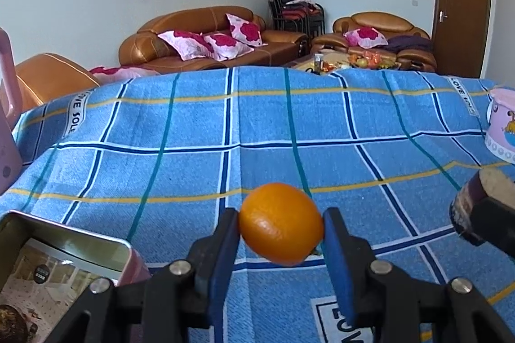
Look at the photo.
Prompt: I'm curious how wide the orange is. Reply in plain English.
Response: 3.8cm

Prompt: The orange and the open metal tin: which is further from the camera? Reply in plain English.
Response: The open metal tin is more distant.

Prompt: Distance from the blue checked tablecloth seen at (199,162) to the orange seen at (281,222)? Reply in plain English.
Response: 20.0cm

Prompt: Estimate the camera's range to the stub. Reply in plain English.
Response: Estimated at 10.1cm.

